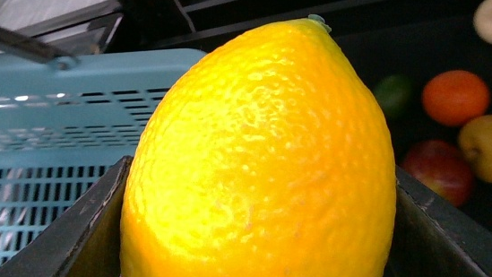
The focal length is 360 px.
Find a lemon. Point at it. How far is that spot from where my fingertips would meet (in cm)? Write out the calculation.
Where the fingertips would meet: at (247, 169), depth ≈ 10.0 cm
Lemon: at (260, 176), depth ≈ 6.5 cm
Ahead = object depth - fingertip depth = 6.5 - 10.0 = -3.5 cm
Right of the fingertips ≈ 0.0 cm
Down from the fingertips ≈ -0.7 cm
Total distance = √(ahead² + right² + down²) = √((-3.5)² + 0.0² + (-0.7)²) = 3.6 cm
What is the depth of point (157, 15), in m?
0.79
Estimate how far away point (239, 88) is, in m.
0.07
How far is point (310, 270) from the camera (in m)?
0.06
